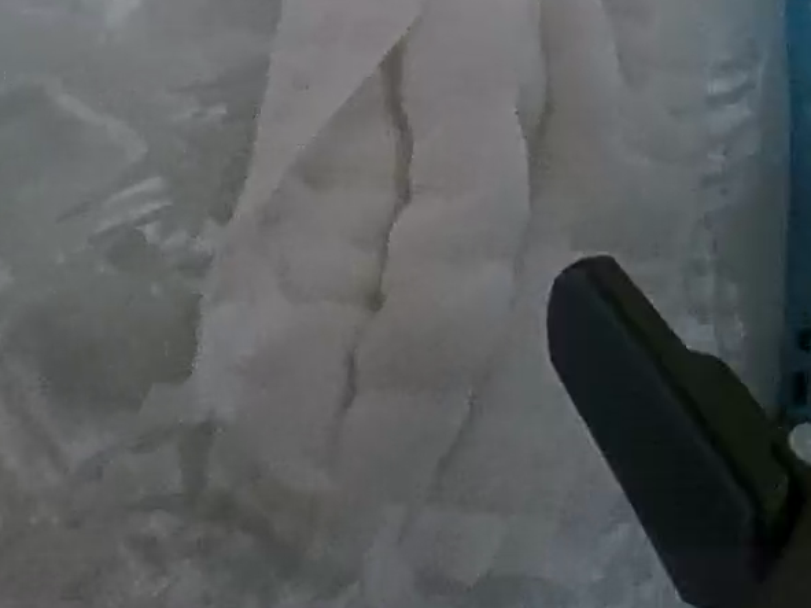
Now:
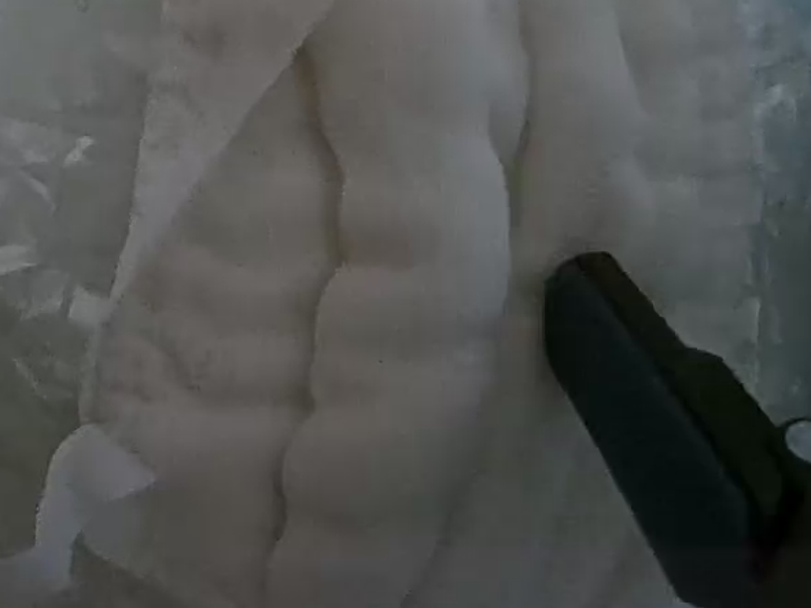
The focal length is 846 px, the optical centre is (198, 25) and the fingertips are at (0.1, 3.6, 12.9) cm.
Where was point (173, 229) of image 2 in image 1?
[288, 168]
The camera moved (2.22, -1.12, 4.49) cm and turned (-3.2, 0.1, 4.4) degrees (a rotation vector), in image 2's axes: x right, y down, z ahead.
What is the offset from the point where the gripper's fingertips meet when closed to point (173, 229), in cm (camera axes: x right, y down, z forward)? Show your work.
Match in image 1: (288, 168)
Lens distortion: small
Corrected for the turn = (288, 168) rotated by (3.2, -0.1, -4.4) degrees = (295, 113)
Shift in x = 295 - 173 = 122 px
Pixels from centre = 295 - 198 = 97 px
Depth = (focal length · move right - pixels from centre · move ahead) / shift = (846 · 2.22 - 97 · 4.49) / 122 = (1878.12 - 435.53) / 122 = 1442.59 / 122 = 11.8 cm
Right of the camera = (x - centre x) · depth / focal length = (173 - 198) · 11.8 / 846 = -0.3 cm
Down from the camera = (y - centre y) · depth / focal length = (229 - 25) · 11.8 / 846 = 2.8 cm
Offset = (right, down, depth) - fingertips = (-0.3, 2.8, 11.8) - (0.1, 3.6, 12.9) = (-0.4, -0.8, -1.1) cm
Between the fingers? yes
